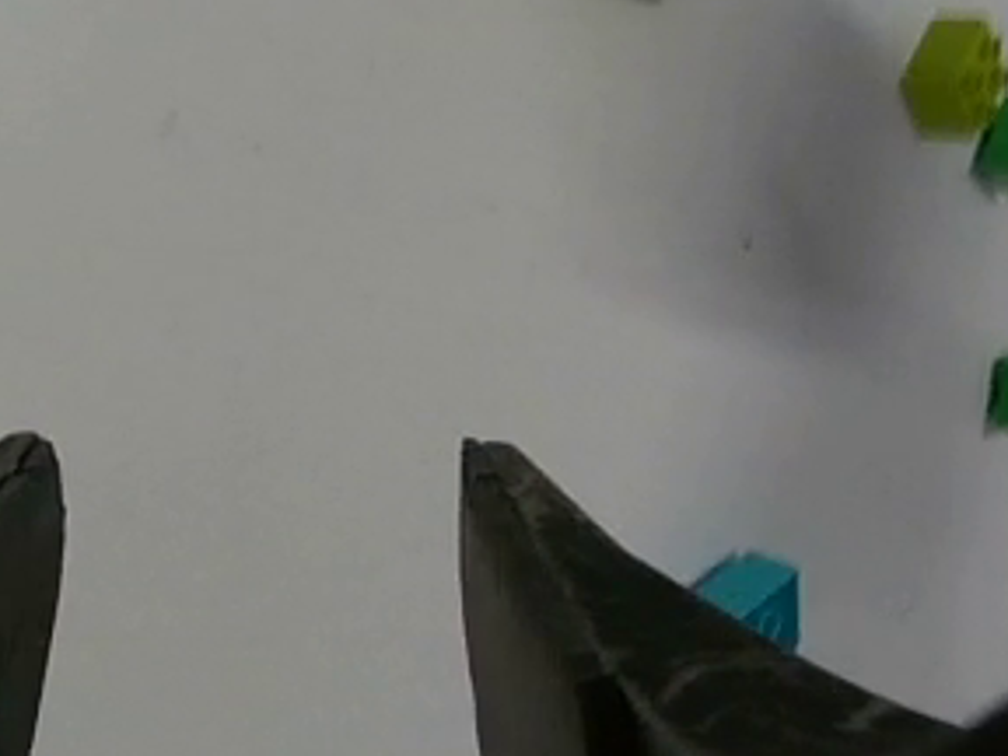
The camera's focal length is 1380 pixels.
Give your best guess for how wide the small lime brick at (957,71) is.
roughly 1.4 inches
How far back from the lens is the small lime brick at (957,71)?
roughly 18.7 inches
